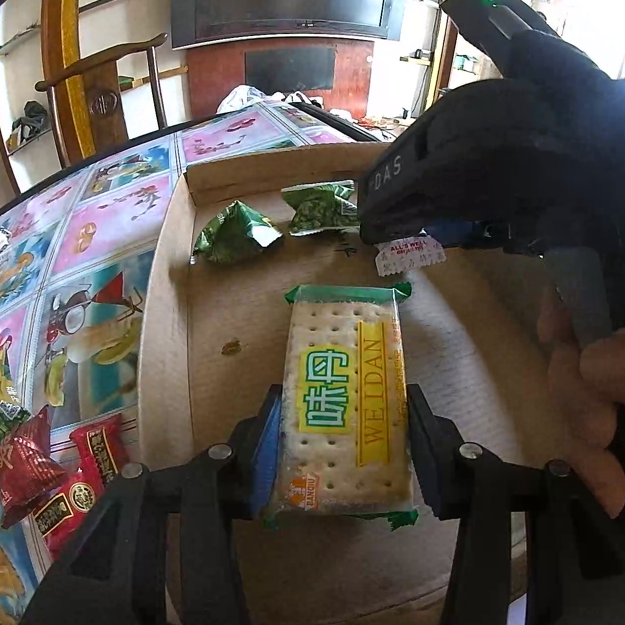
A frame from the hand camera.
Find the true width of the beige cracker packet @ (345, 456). 4 cm
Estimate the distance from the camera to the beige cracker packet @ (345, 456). 9 cm
